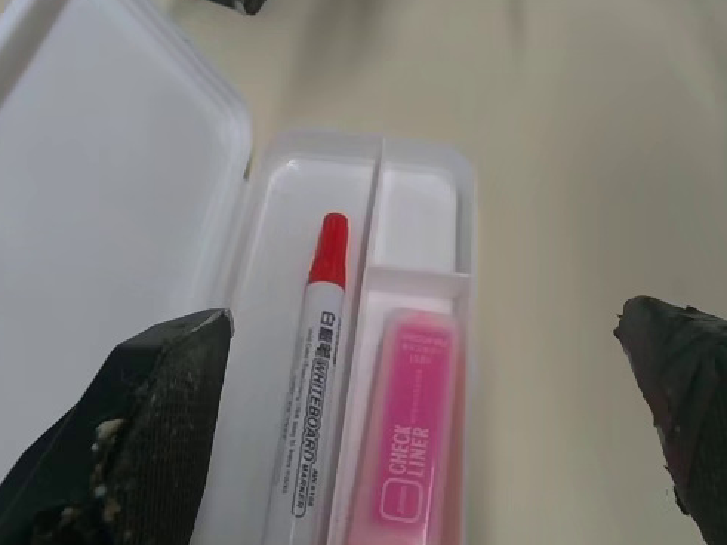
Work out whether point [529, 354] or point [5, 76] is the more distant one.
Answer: point [529, 354]
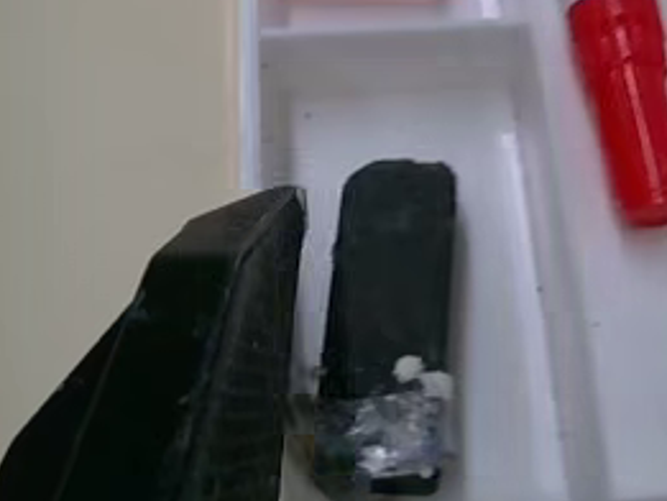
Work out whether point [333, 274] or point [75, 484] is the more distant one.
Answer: point [333, 274]
